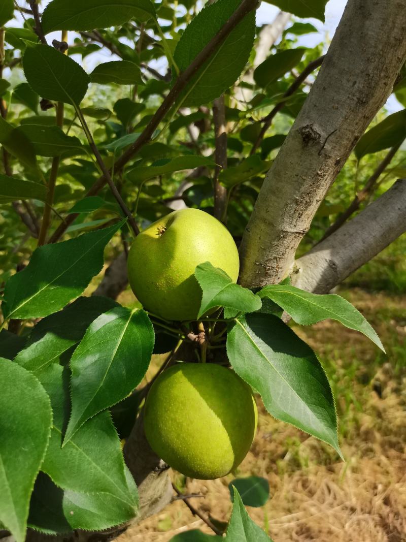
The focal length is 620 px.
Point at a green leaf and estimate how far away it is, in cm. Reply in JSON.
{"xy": [83, 447], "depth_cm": 34.3}
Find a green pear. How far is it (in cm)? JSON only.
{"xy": [200, 419], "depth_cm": 40.3}
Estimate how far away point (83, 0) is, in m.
0.428
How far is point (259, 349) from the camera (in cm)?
39.9
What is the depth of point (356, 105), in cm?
39.3
